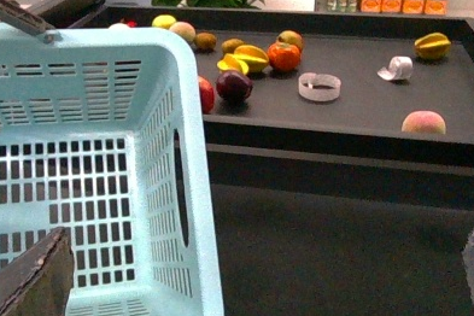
Before I do anything, I need to know how wide the dark plum is. Tell me briefly.
Answer: Roughly 0.08 m.
The round orange-red fruit near 284,58 is how far from the camera? Answer in a sentence.
Answer: The depth is 1.26 m.
Which of these two is further from the camera: the basket, the yellow star fruit near 431,45? Tell me briefly.
Answer: Probably the yellow star fruit.
i need the depth for the mango
Tell me briefly.
Answer: 1.25 m, roughly.
